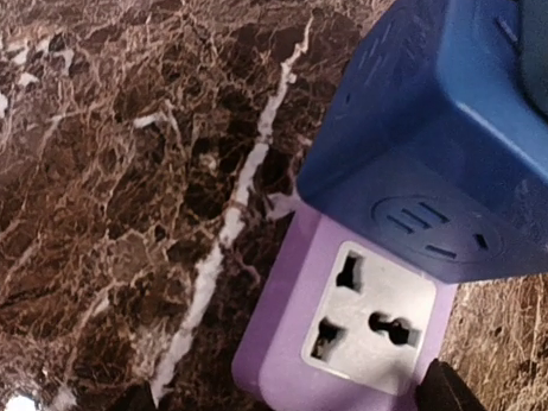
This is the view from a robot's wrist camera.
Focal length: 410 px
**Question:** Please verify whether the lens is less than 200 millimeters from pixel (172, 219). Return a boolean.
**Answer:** True

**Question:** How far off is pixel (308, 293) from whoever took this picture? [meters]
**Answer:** 0.100 meters.

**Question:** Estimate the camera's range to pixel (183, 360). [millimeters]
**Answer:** 115 millimeters.

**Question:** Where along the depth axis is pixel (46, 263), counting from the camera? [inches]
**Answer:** 4.3 inches.

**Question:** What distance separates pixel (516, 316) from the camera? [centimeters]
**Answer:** 15.5 centimeters.

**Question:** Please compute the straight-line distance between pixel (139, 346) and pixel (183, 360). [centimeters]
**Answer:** 1.4 centimeters.

